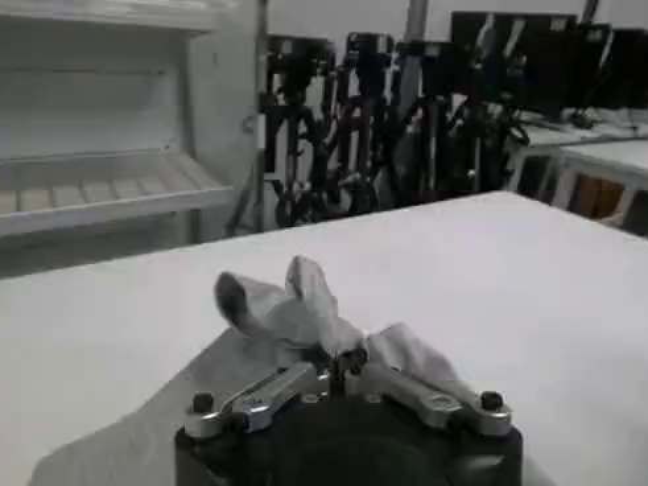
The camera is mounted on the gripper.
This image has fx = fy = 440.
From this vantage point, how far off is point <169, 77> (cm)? around 117.0 cm
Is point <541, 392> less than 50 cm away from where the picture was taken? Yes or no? yes
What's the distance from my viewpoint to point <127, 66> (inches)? around 43.6 in
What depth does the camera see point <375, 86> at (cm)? around 131.4 cm
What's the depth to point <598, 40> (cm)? around 186.6 cm
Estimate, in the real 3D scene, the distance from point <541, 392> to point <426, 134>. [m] around 1.213 m
